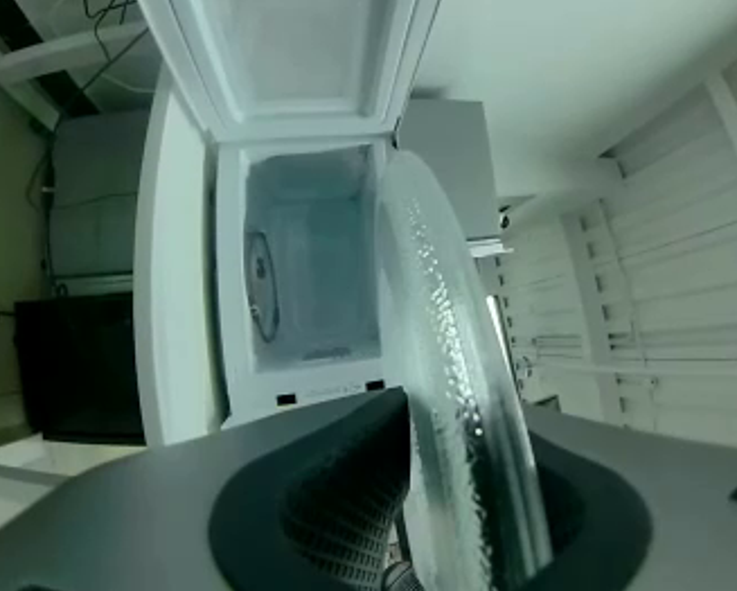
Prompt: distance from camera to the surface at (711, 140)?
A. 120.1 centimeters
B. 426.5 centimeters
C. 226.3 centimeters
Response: A

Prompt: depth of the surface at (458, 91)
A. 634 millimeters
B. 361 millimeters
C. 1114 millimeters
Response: C

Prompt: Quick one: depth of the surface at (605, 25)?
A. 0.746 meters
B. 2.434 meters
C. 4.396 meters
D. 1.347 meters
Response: A

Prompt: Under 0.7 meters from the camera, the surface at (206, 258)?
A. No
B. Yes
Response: B

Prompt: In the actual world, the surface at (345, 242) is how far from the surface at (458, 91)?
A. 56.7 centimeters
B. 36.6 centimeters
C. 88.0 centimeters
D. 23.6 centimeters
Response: C

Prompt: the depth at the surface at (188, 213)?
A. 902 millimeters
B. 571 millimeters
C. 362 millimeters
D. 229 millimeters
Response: C

